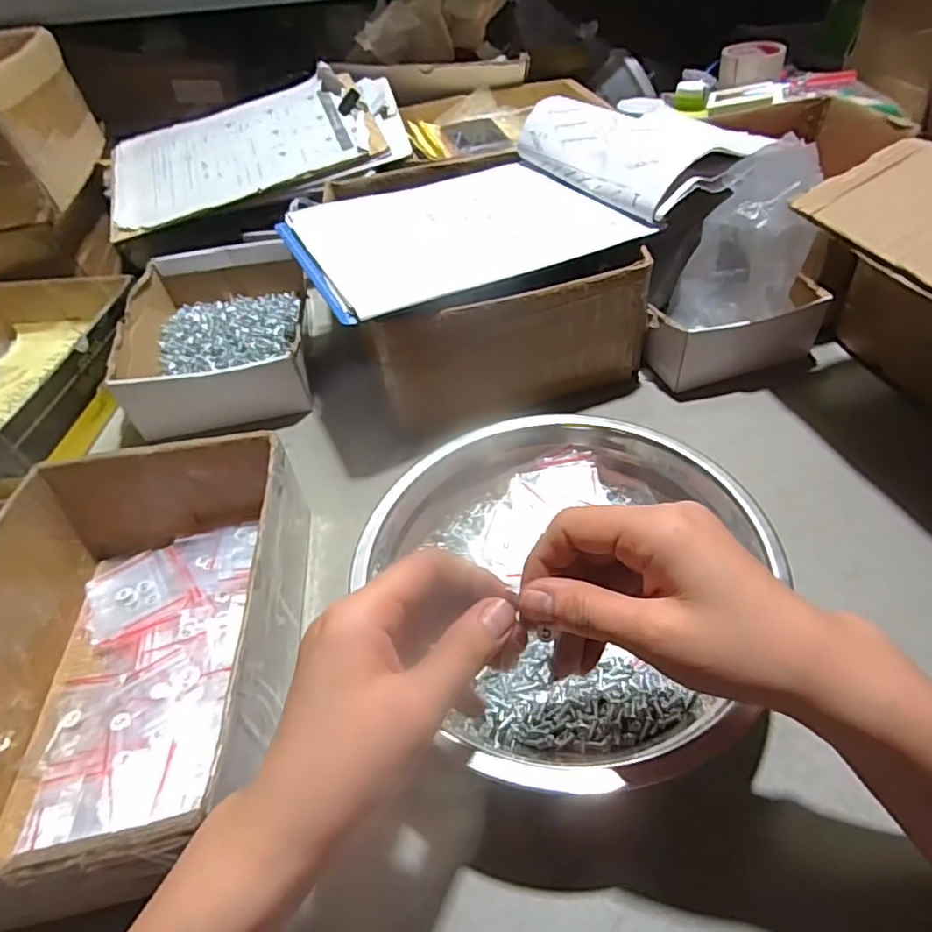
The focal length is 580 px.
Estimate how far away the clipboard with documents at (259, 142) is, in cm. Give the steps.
Endpoints: (111, 194), (397, 102)
Physical size ≈ 36.9 cm
Apparent size = √((397 - 111)² + (194 - 102)²) = 300 px
Depth = focal length × physical size / apparent size = 580 × 36.9 / 300 = 71.3 cm
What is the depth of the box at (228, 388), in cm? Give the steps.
Endpoints: (104, 379), (308, 379)
Physical size ≈ 21.0 cm
Apparent size = 308 - 104 = 204 px
Depth = focal length × physical size / apparent size = 580 × 21.0 / 204 = 59.7 cm
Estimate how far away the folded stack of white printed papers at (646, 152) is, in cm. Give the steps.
Endpoints: (517, 149), (775, 139)
Physical size ≈ 25.7 cm
Apparent size = √((775 - 517)² + (149 - 139)²) = 258 px
Depth = focal length × physical size / apparent size = 580 × 25.7 / 258 = 57.8 cm
